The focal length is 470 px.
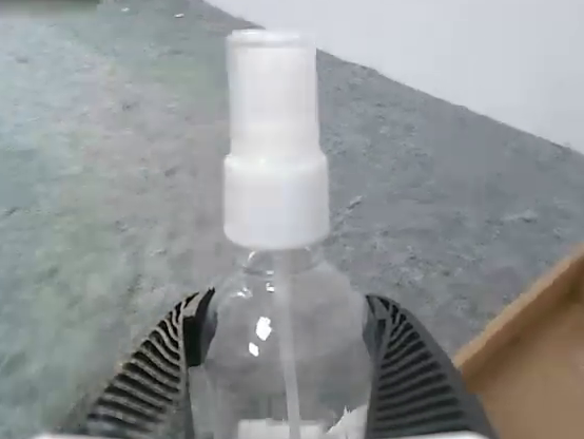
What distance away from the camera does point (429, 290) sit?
12.73 inches

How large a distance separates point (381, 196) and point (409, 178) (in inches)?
1.44

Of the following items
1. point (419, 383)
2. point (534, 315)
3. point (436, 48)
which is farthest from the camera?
point (436, 48)

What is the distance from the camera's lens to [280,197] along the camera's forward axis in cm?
9.9

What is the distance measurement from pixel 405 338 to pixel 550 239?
1.018 ft

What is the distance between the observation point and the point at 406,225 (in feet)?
1.20

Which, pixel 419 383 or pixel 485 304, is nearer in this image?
pixel 419 383

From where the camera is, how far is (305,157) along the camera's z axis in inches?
3.88

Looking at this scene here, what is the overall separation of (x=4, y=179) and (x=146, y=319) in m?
0.19

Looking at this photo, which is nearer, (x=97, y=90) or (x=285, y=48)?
(x=285, y=48)

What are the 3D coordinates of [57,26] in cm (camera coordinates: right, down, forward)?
(-29.0, -23.9, 59.6)

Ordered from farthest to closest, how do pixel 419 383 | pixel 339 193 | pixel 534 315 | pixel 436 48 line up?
1. pixel 436 48
2. pixel 339 193
3. pixel 534 315
4. pixel 419 383

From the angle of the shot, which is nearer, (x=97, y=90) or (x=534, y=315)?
(x=534, y=315)

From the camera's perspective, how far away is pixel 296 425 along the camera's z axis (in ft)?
0.37

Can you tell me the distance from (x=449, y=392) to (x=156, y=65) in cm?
51.8

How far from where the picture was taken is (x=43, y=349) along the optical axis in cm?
28.3

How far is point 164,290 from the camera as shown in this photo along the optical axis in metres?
0.32

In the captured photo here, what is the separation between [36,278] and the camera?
0.32 meters

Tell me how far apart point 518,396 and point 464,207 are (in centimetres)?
15.6

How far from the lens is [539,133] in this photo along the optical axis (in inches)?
18.08

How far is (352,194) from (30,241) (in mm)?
241

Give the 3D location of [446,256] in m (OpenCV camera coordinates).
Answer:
(0.113, 0.027, 0.345)

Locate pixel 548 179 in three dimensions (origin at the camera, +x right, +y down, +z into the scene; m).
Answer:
(0.226, -0.035, 0.411)
